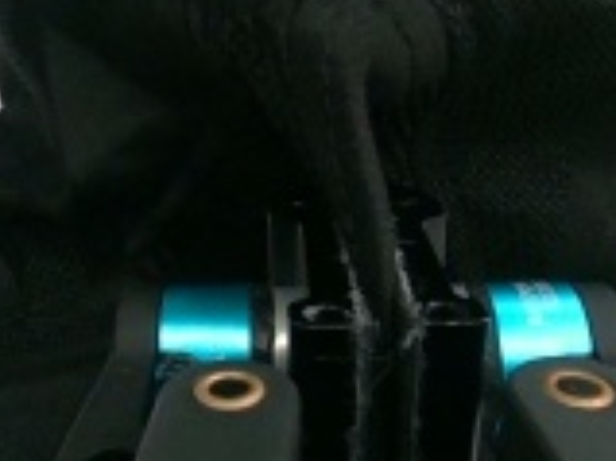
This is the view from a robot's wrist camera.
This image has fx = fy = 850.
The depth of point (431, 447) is eight centimetres.
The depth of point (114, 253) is eleven centimetres.
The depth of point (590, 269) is ten centimetres.
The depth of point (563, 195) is ten centimetres.
